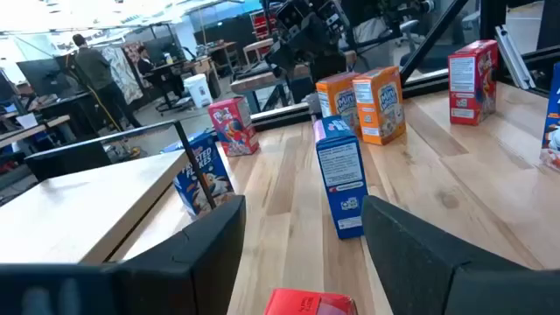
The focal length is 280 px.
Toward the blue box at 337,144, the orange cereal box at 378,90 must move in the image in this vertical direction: down.
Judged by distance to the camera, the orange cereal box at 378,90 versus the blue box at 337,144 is farther.
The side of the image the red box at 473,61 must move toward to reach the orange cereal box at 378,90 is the left.
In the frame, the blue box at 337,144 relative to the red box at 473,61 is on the left.
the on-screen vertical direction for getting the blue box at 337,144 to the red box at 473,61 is up
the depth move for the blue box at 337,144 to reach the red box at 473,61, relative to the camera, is farther
